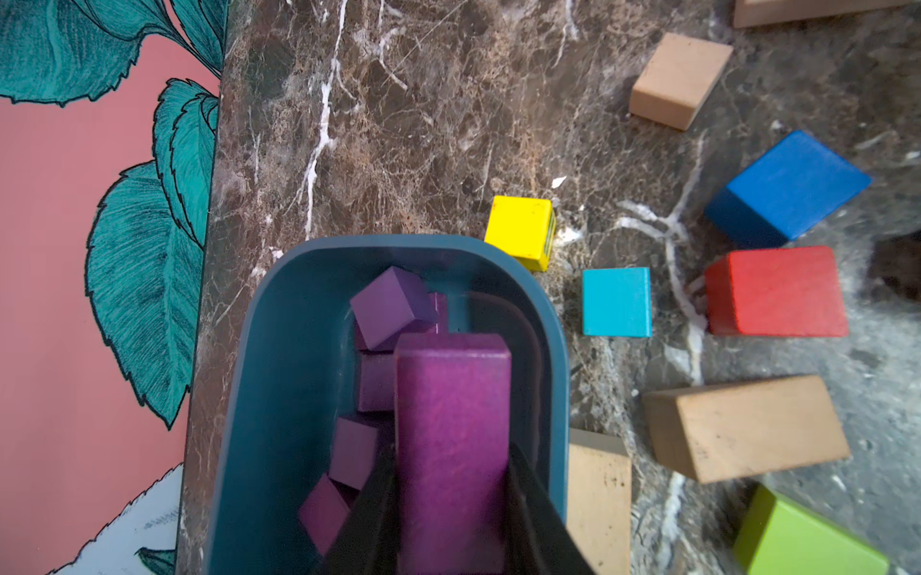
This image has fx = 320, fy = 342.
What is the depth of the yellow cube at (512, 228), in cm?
15.8
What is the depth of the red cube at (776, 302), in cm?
10.7
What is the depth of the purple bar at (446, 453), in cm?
8.1
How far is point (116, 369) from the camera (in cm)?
27.6
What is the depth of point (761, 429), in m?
0.124
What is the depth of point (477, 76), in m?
0.217
